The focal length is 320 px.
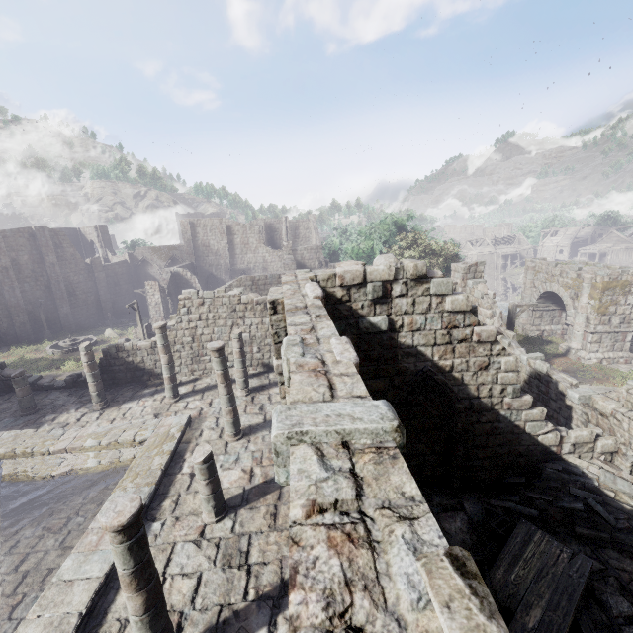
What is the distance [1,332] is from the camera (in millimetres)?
32938

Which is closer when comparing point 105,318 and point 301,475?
point 301,475

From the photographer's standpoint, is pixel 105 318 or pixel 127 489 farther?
pixel 105 318

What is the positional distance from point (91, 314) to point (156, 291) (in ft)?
50.3

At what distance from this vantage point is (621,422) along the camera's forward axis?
30.1 ft

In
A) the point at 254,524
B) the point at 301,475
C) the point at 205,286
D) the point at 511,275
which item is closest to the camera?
the point at 301,475

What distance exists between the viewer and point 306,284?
19.8 ft

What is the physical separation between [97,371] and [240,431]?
7969 millimetres

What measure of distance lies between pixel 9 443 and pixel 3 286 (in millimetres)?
29331

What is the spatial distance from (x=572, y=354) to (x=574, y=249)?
5902 cm

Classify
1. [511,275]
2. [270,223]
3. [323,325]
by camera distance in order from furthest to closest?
[511,275]
[270,223]
[323,325]

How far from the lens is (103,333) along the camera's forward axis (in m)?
35.8

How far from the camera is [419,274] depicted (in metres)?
7.40

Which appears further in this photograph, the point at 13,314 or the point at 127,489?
the point at 13,314

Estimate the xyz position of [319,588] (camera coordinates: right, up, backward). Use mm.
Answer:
(12, -915, -1062)

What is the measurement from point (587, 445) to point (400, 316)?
284 inches

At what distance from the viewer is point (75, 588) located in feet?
23.7

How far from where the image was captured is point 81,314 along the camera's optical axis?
39781mm

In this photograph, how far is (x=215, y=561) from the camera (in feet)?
26.3

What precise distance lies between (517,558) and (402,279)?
6.82m

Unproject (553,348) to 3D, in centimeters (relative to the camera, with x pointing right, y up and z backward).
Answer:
(1707, -232, -2281)

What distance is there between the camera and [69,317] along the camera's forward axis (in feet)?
125

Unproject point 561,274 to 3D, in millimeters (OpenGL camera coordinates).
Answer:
(17306, 2972, -22375)
